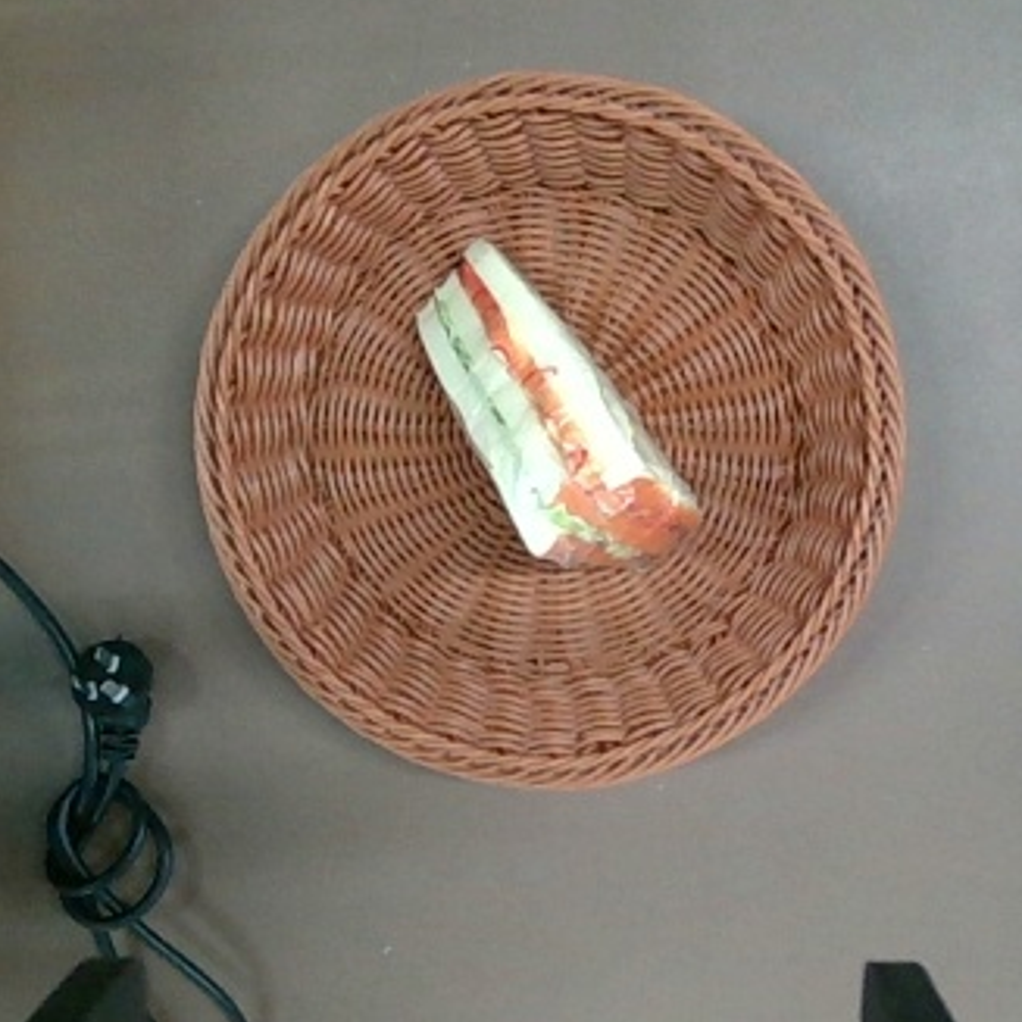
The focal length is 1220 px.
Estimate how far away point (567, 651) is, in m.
0.56
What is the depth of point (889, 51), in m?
0.52
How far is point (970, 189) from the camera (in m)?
0.53
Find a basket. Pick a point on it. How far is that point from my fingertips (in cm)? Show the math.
Where the fingertips would meet: pixel (515, 980), depth ≈ 16.3 cm
Basket: pixel (704, 276), depth ≈ 52.3 cm
Ahead = object depth - fingertip depth = 52.3 - 16.3 = 36.0 cm
Right of the fingertips ≈ 5.5 cm
Down from the fingertips ≈ -18.8 cm
Distance = √(ahead² + right² + down²) = √(36.0² + 5.5² + (-18.8)²) = 41.0 cm
